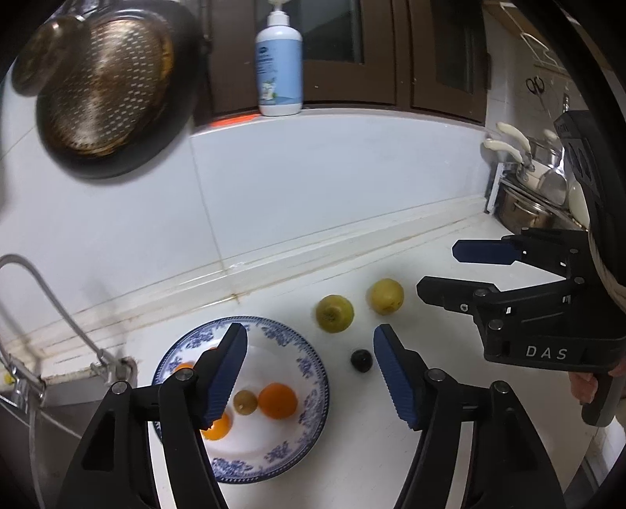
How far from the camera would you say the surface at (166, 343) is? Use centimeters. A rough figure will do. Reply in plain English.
The distance between the lens and the surface at (166, 343) is 29cm.
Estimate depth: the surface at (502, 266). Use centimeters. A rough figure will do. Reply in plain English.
The distance between the lens and the surface at (502, 266) is 38cm.
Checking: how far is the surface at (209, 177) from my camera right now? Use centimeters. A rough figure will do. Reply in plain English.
The surface at (209, 177) appears at a camera distance of 26cm.
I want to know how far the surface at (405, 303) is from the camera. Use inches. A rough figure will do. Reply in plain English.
In this image, the depth of the surface at (405, 303) is roughly 13in.
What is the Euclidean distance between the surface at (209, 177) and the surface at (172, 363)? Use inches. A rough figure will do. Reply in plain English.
Straight-line distance, the surface at (209, 177) to the surface at (172, 363): 9in.
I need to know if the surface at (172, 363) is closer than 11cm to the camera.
nope
